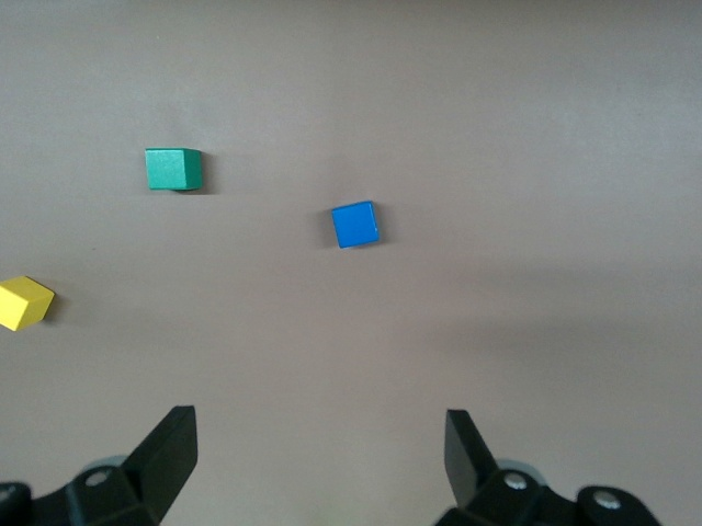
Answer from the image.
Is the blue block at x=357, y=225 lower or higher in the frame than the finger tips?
The blue block at x=357, y=225 is higher in the frame.
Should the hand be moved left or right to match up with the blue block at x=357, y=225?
Right, judging by the image.
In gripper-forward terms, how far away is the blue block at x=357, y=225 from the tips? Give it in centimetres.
Around 36.3cm to go.
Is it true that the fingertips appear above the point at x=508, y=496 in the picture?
Yes.
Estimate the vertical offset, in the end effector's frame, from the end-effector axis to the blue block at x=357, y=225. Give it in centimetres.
Shift 6.6cm up.
